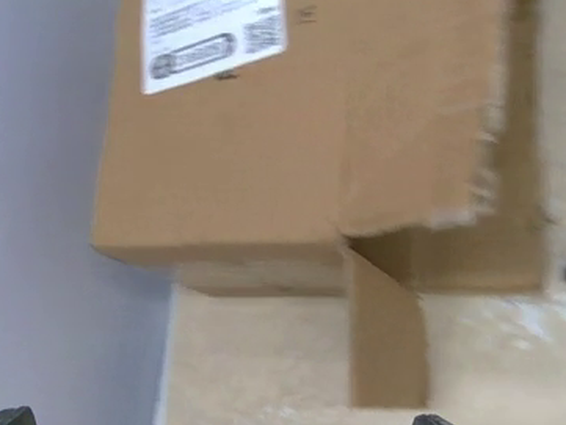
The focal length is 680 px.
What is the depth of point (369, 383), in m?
0.28
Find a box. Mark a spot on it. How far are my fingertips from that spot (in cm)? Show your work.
Where the fingertips would meet: at (221, 424), depth ≈ 14.8 cm
Box: at (322, 171), depth ≈ 28.3 cm
Ahead = object depth − fingertip depth = 28.3 − 14.8 = 13.5 cm
Right of the fingertips ≈ 3.5 cm
Down from the fingertips ≈ -8.3 cm
Total distance = √(ahead² + right² + down²) = √(13.5² + 3.5² + (-8.3)²) = 16.2 cm
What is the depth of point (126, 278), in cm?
45.5
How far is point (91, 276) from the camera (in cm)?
42.6
